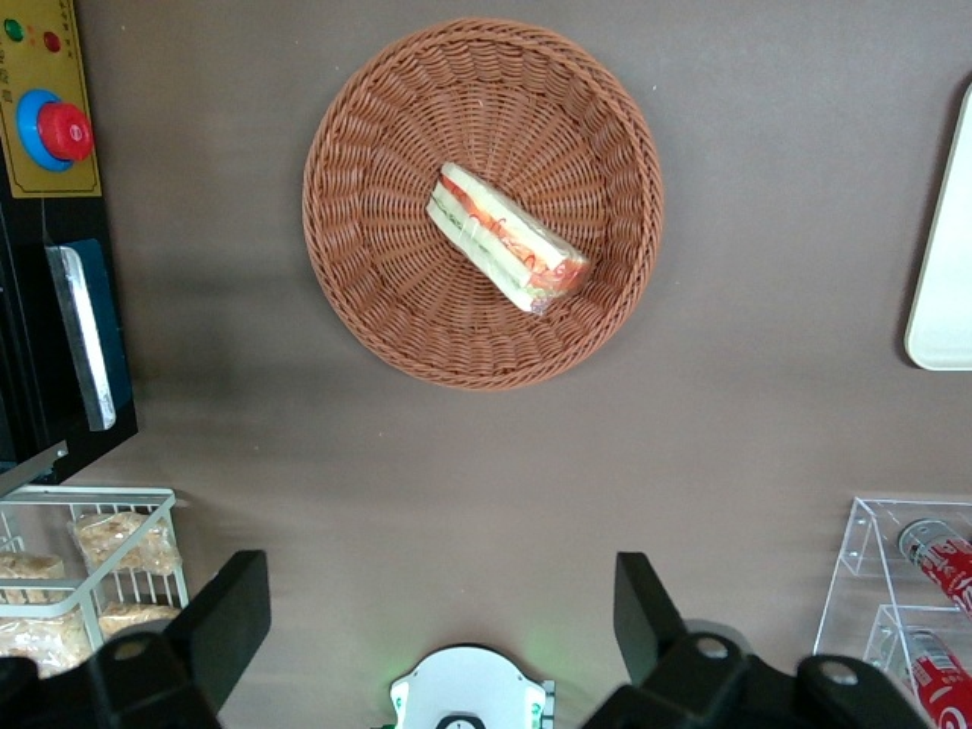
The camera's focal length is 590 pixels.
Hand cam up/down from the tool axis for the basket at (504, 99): up
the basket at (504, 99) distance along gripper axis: 361 mm
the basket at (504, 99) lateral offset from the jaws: 26 mm to the right
